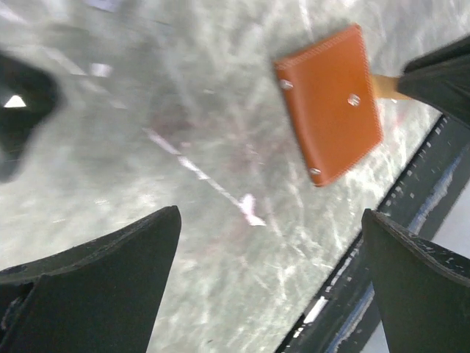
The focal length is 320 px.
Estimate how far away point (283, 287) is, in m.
0.28
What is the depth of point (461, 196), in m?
0.42
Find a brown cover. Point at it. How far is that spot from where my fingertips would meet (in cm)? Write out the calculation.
Where the fingertips would meet: pixel (270, 215), depth ≈ 14.9 cm
Brown cover: pixel (324, 76), depth ≈ 23.3 cm
Ahead = object depth - fingertip depth = 23.3 - 14.9 = 8.4 cm
Right of the fingertips ≈ 3.6 cm
Down from the fingertips ≈ -9.2 cm
Total distance = √(ahead² + right² + down²) = √(8.4² + 3.6² + (-9.2)²) = 13.0 cm
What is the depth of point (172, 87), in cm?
18.9
